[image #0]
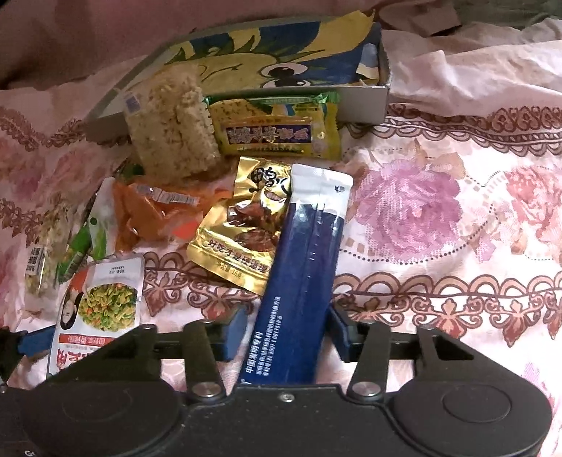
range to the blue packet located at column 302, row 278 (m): 0.138
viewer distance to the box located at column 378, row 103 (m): 0.189
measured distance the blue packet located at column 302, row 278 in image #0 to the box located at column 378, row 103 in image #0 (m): 0.150
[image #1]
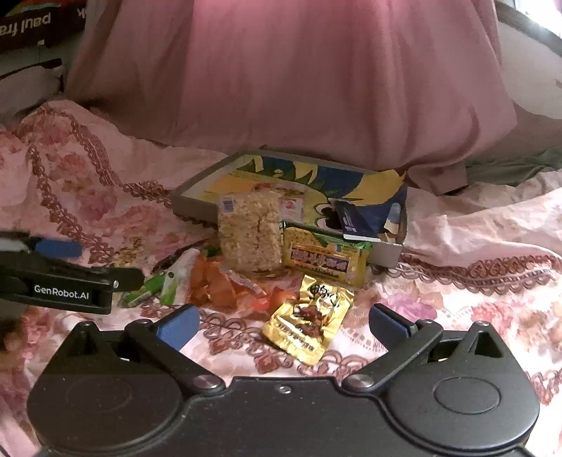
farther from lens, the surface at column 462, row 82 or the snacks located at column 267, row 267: surface at column 462, row 82
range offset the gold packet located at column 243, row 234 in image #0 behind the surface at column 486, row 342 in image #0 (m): 0.063
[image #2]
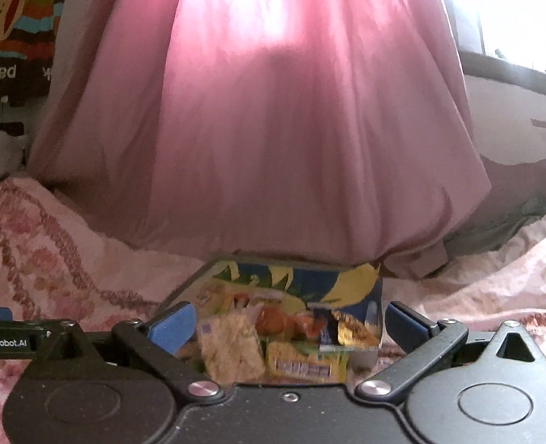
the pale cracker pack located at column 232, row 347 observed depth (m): 0.351
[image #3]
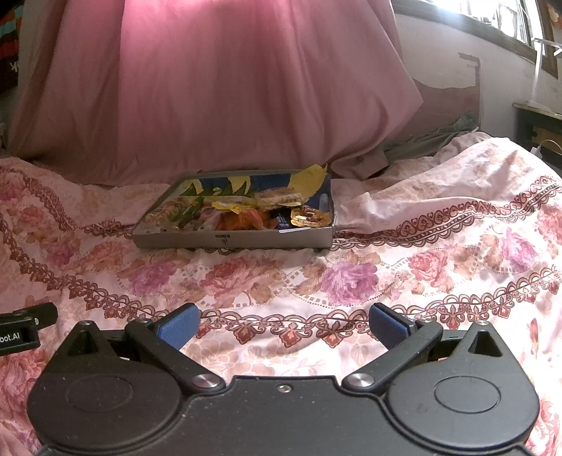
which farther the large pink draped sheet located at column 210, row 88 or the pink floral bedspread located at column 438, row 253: large pink draped sheet
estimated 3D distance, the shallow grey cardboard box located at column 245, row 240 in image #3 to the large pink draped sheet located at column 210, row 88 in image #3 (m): 0.531
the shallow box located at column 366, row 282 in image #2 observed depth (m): 0.536
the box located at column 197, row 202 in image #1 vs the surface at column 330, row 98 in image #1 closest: box located at column 197, row 202 in image #1
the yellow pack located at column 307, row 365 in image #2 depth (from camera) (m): 0.340
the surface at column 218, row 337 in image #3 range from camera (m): 0.268
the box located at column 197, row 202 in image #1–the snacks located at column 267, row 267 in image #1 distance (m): 0.150
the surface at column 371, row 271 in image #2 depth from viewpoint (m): 0.549
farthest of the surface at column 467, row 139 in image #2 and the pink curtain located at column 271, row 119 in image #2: pink curtain located at column 271, row 119 in image #2
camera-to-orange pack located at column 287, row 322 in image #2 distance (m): 0.398
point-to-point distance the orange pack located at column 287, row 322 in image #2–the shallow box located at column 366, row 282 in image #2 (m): 0.212
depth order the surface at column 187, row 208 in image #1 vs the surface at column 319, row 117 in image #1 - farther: surface at column 319, row 117 in image #1
